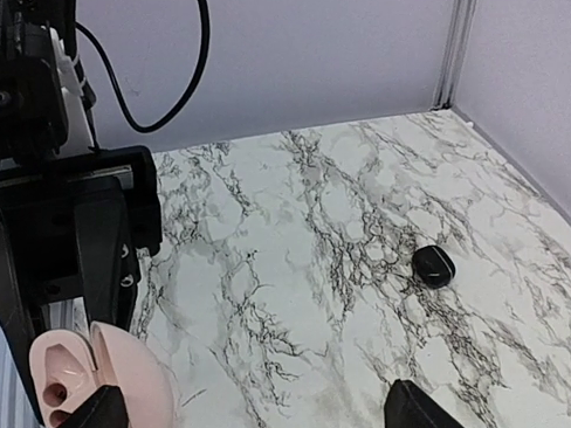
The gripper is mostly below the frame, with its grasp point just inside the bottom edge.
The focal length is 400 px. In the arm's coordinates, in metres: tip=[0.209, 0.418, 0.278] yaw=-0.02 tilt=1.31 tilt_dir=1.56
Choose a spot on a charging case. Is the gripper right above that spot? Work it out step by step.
Charging case: pixel (70, 365)
Going straight down, the gripper lands: below the image
Offset right in the image: about -0.055 m
Offset up in the image: about 0.011 m
Image right, in the arm's axes = (cos(yaw), sin(yaw)) = (cos(-0.02), sin(-0.02)) = (1.000, -0.020)
Image up, in the arm's axes = (-sin(yaw), cos(yaw)) = (0.020, 1.000)
Move = offset right * image right + offset up * image up = -0.055 * (1.000, -0.020) + 0.011 * (0.020, 1.000) = (-0.055, 0.012) m
New position = tip + move = (0.209, 0.418) + (-0.055, 0.012) = (0.154, 0.430) m
Distance to move = sqrt((-0.055)^2 + 0.012^2) = 0.056 m
Lined up (within 0.02 m)? 0.056 >= 0.02, so no
